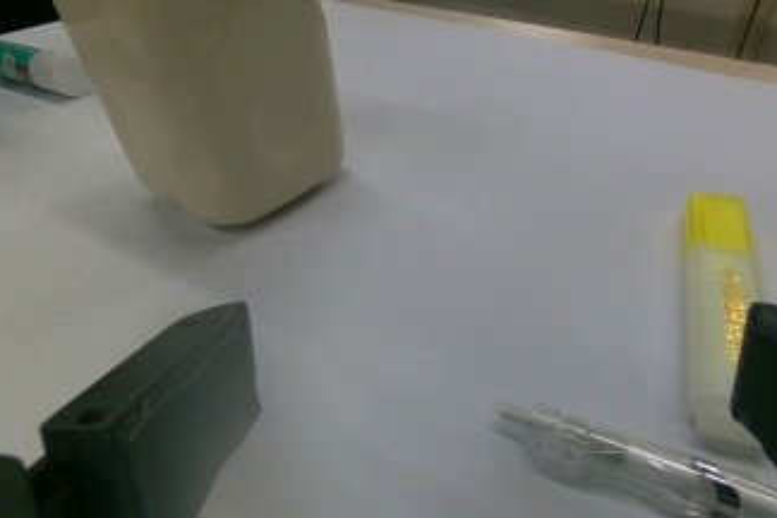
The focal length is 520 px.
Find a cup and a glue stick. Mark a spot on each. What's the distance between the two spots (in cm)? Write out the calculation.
Cup: pixel (214, 97), depth ≈ 18.8 cm
Glue stick: pixel (29, 65), depth ≈ 33.7 cm
Gap across the image ≈ 20.1 cm
Depth gap = 33.7 − 18.8 = 14.9 cm
Distance = √(gap across the image² + depth gap²) = √(20.1² + 14.9²) = 25.0 cm
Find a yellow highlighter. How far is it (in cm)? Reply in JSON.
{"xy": [725, 308], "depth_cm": 16.9}
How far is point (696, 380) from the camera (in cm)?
15.5
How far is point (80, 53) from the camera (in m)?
0.198
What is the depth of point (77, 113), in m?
0.328
